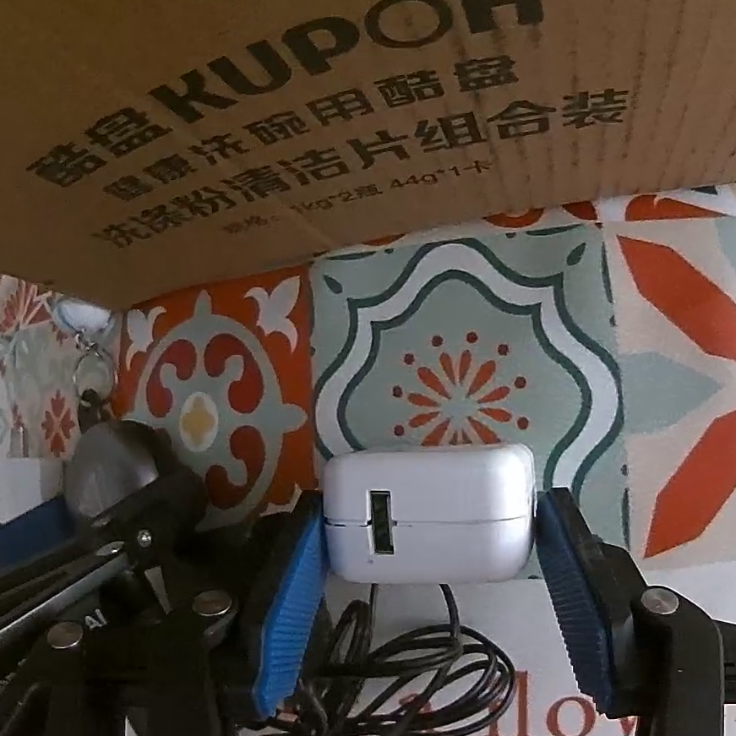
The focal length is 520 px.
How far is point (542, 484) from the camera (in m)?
0.139
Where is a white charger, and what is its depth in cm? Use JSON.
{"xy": [427, 513], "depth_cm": 10.5}
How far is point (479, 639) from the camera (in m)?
0.131
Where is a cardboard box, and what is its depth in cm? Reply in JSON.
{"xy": [169, 36], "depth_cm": 5.7}
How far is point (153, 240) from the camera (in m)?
0.124
